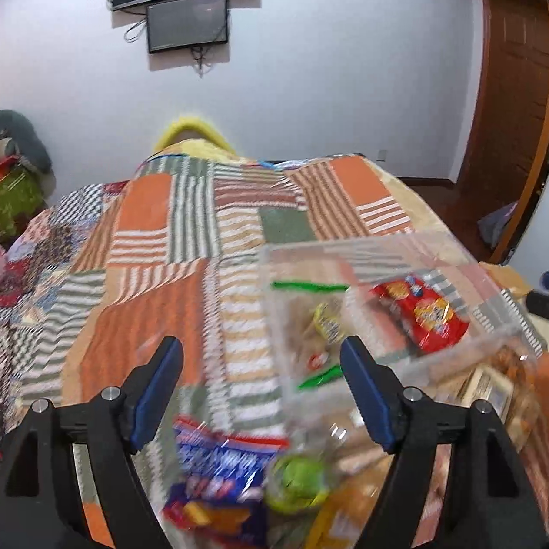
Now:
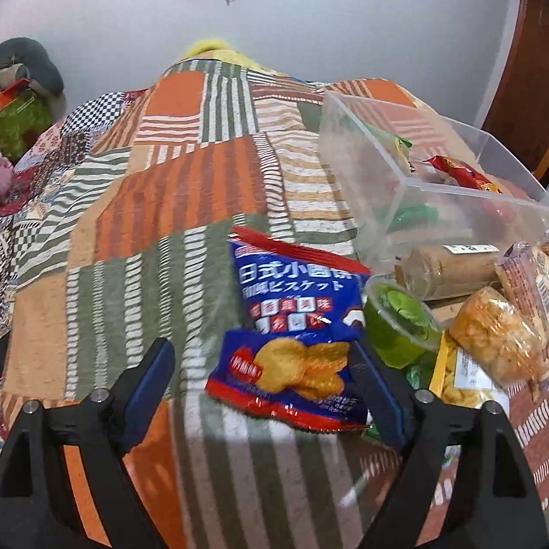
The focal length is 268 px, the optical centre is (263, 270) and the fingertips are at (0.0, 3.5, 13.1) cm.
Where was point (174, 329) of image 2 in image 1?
[141, 470]
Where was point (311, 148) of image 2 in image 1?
[255, 292]
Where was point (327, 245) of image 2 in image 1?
[257, 407]
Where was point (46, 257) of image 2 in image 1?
[44, 387]
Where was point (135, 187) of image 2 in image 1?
[109, 326]
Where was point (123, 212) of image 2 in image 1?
[100, 361]
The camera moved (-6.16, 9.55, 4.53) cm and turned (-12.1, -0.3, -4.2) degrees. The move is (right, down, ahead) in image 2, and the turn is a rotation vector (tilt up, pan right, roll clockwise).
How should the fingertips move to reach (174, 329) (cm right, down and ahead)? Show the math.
Same point in image 1: (141, 470)
Lens distortion: too large to triangulate
Estimated depth ≈ 16.6 cm
Right of the camera ≈ -5.8 cm
Down from the camera ≈ 3.9 cm
Offset = (right, down, depth) - fingertips = (-5.8, 3.9, 16.6) - (0.0, 3.5, 13.1) = (-5.8, 0.4, 3.5) cm
Would closing now pinch that exact spot? no
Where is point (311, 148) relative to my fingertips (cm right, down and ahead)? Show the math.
Same point in image 1: (255, 292)
Lens distortion: too large to triangulate
Estimated depth ≈ 27.5 cm
Right of the camera ≈ 5.5 cm
Down from the camera ≈ -13.8 cm
Offset = (right, down, depth) - fingertips = (5.5, -13.8, 27.5) - (0.0, 3.5, 13.1) = (5.5, -17.3, 14.4) cm
Would closing now pinch that exact spot? no
